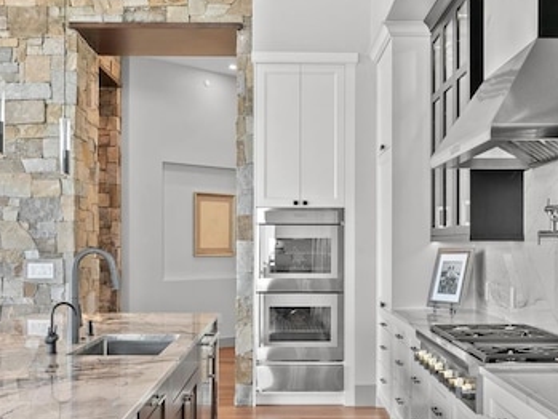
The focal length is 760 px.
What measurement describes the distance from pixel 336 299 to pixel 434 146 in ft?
5.17

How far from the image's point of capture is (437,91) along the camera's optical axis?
16.6 feet

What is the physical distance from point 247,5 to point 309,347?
9.28ft

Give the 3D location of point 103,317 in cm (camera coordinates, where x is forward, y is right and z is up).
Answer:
(439, -102, -63)

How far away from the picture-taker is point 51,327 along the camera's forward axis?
3.09 metres

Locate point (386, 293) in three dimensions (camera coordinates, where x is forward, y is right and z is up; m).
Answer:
(5.57, 0.79, -0.62)

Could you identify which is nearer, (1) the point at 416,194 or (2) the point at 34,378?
(2) the point at 34,378

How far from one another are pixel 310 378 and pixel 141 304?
10.8ft

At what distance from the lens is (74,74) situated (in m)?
6.26

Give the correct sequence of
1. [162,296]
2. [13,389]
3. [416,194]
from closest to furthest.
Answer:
[13,389] → [416,194] → [162,296]

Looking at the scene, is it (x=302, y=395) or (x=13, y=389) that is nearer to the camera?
(x=13, y=389)

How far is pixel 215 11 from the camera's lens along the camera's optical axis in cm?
630

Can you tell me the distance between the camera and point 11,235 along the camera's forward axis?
20.4ft

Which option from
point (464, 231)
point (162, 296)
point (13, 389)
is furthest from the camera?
point (162, 296)

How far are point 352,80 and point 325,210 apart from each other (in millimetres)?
1071

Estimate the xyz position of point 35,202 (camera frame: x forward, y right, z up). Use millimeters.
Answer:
(6226, -1970, 55)

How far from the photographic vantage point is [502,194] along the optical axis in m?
4.19

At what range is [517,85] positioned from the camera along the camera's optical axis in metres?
3.06

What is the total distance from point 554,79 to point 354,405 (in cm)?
369

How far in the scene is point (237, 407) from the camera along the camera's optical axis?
605cm

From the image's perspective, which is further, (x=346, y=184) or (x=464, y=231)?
(x=346, y=184)

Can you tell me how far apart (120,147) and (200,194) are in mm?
1473

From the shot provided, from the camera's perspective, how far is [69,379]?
2.44 meters
